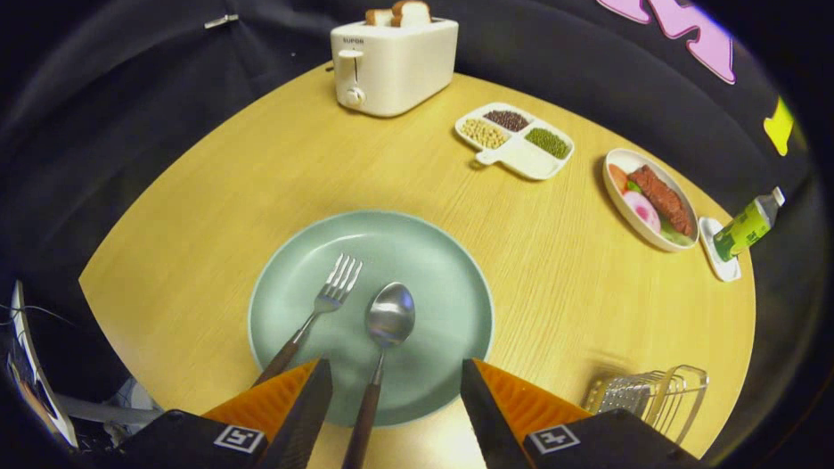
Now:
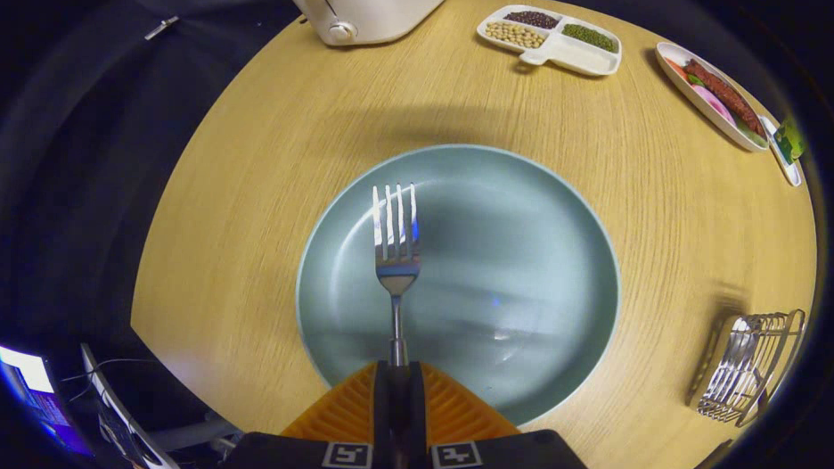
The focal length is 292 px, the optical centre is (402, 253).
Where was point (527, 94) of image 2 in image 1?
[470, 187]
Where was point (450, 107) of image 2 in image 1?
[408, 186]
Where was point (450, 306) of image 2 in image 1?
[360, 327]
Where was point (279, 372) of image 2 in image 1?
[209, 354]
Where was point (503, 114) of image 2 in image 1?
[445, 200]
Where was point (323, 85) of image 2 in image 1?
[322, 139]
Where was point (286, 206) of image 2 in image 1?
[259, 227]
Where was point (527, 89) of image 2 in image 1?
[472, 183]
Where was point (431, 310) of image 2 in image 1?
[346, 328]
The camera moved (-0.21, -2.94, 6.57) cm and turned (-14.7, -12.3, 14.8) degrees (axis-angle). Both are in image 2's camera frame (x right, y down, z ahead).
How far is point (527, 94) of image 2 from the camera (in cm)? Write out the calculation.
Same point in image 1: (470, 187)
Lens distortion: too large to triangulate
Depth ≈ 21.0 cm
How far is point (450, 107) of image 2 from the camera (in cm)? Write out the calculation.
Same point in image 1: (408, 186)
Lens distortion: too large to triangulate
Depth ≈ 22.7 cm
